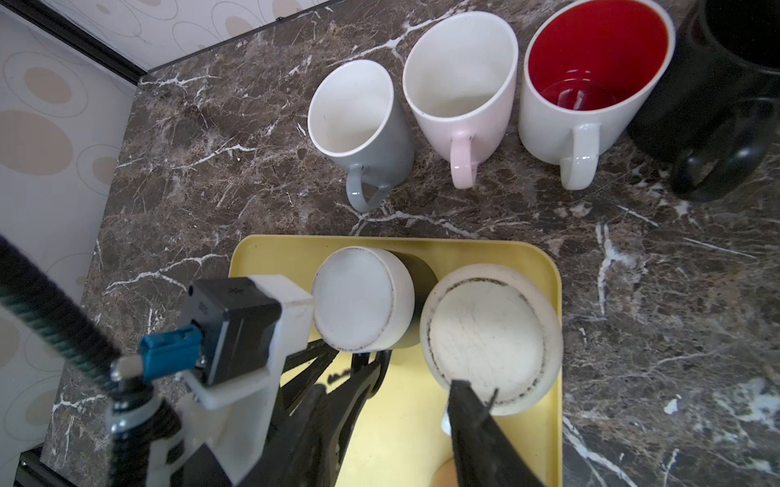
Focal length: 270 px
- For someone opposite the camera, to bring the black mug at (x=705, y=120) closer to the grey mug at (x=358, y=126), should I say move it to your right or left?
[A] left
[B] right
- B
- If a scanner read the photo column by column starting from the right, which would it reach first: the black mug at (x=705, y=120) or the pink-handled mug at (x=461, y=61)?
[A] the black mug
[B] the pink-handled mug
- A
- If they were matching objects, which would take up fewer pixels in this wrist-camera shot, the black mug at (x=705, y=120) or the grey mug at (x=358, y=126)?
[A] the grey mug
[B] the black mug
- A
